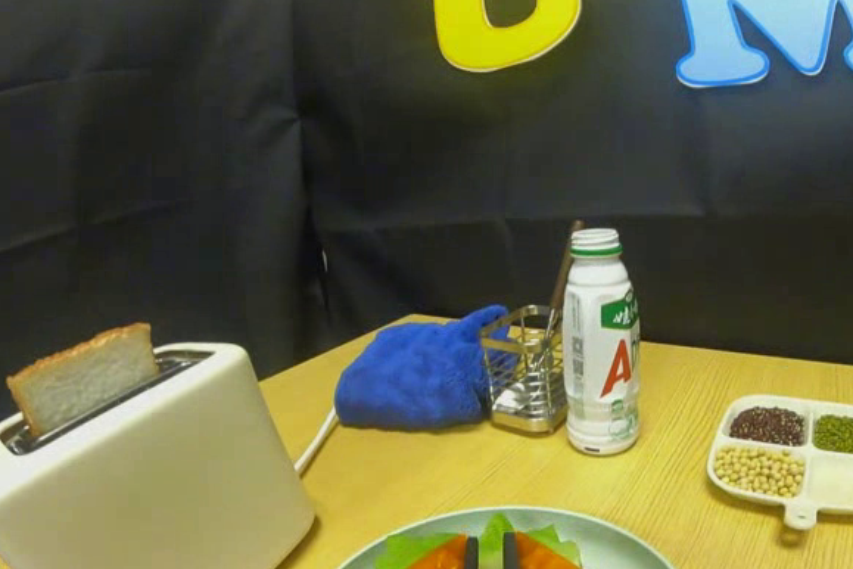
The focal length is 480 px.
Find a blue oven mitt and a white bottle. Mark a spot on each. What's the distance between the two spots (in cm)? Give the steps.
Blue oven mitt: at (413, 386), depth ≈ 46.8 cm
White bottle: at (603, 305), depth ≈ 35.7 cm
Offset across the image ≈ 18.1 cm
Depth offset = 46.8 − 35.7 = 11.1 cm
Distance = √(offset across the image² + depth offset²) = √(18.1² + 11.1²) = 21.2 cm
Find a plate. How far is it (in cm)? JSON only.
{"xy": [629, 568], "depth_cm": 24.5}
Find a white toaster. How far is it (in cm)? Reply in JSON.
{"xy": [137, 509], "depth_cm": 18.6}
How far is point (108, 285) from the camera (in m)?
0.70
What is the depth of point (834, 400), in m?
0.41
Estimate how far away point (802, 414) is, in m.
0.38
